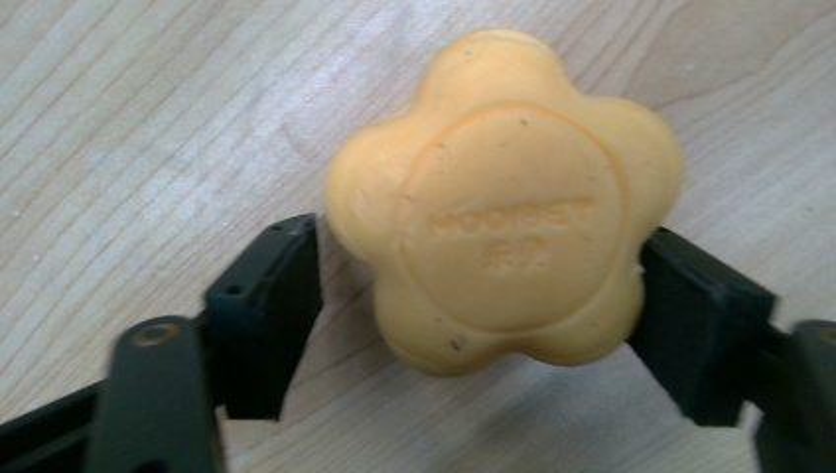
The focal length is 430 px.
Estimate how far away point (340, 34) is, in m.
0.097
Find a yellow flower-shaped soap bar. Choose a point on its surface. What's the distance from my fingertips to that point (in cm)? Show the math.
Where the fingertips would meet: at (454, 265), depth: about 11.4 cm
Yellow flower-shaped soap bar: at (499, 194), depth: about 5.9 cm
Forward = object depth - fingertip depth = 5.9 - 11.4 = -5.5 cm
Right of the fingertips: about 0.2 cm
Down from the fingertips: about -1.3 cm
Distance = sqrt(forward^2 + right^2 + down^2) = sqrt((-5.5)^2 + 0.2^2 + (-1.3)^2) = 5.7 cm
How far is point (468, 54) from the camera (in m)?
0.062
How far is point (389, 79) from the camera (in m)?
0.099
